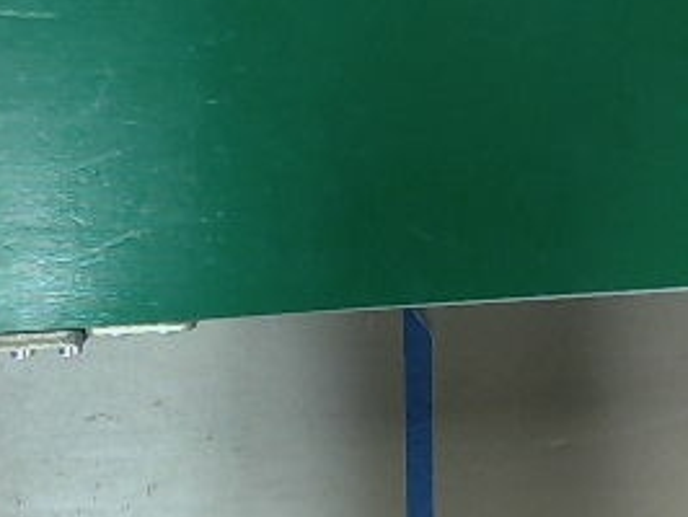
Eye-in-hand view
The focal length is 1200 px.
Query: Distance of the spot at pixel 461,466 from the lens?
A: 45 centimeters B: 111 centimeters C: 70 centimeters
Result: A: 45 centimeters
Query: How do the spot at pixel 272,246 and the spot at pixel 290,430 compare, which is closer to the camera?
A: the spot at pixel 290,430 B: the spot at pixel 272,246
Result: B: the spot at pixel 272,246
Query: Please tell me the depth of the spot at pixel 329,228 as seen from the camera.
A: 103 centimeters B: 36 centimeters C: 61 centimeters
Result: B: 36 centimeters
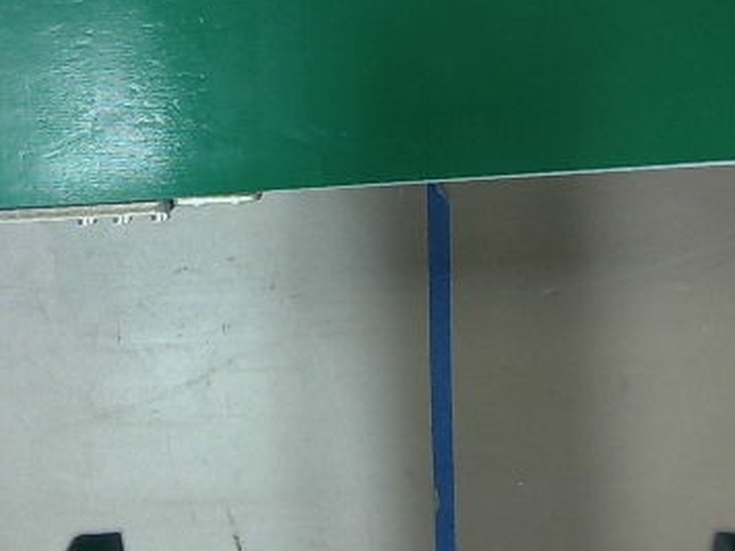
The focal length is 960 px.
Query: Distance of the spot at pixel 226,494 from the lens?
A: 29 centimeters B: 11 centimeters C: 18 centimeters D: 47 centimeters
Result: D: 47 centimeters
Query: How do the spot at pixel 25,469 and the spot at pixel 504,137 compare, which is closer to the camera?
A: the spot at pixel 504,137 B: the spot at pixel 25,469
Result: A: the spot at pixel 504,137
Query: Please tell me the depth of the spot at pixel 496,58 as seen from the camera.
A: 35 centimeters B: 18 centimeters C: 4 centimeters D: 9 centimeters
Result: A: 35 centimeters
